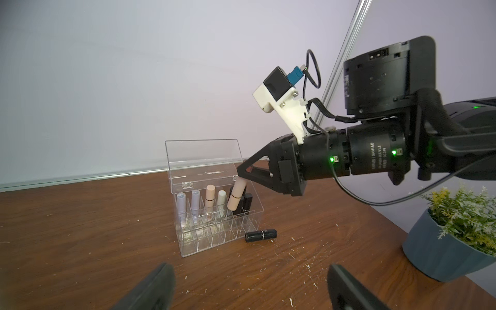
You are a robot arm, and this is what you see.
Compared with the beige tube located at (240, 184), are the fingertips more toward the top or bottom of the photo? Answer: bottom
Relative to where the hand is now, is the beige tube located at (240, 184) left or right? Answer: left
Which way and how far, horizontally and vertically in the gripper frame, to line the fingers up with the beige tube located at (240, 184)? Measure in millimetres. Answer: left: 13, down: 70
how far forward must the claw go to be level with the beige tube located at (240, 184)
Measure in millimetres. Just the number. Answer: 191
